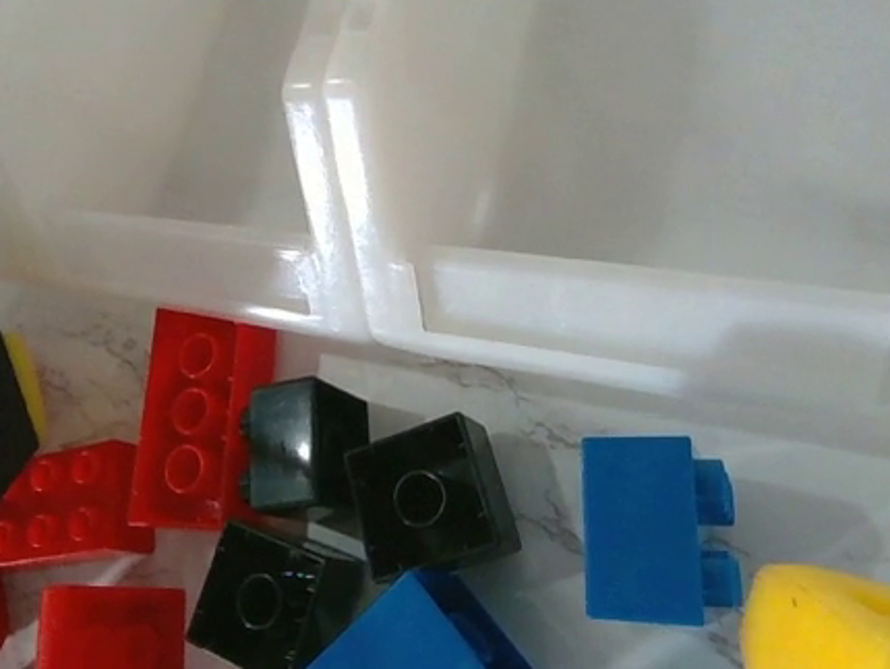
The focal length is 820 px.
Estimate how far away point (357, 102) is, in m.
0.17
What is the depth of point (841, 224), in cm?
18.5
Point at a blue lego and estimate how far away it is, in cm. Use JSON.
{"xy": [650, 496], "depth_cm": 14.3}
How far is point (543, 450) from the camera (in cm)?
20.1
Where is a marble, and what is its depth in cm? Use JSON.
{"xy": [862, 510], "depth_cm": 16.7}
